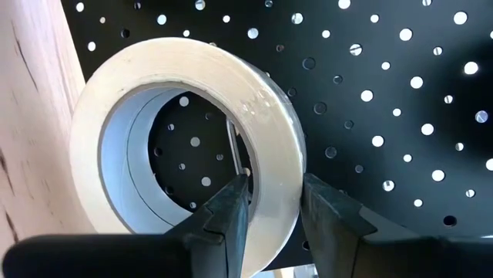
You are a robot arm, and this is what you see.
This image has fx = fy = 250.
is the peg board near [400, 93] close enough for the fingertips if they can only reach 0.13 m?

Yes

From the gripper, is the tape roll near [189, 150] toward the right or left edge of the image?

left

Against the tape roll near [189, 150], is the peg board near [400, 93] down or up in the picture?

up

